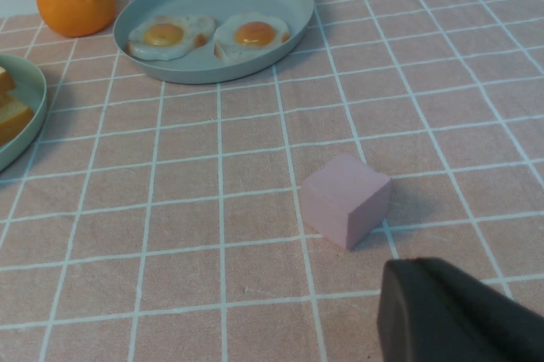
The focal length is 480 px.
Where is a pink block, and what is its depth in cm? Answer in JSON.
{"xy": [344, 199], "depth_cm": 28.9}
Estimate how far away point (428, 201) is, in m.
0.338
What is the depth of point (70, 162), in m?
0.427
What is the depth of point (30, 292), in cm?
33.6
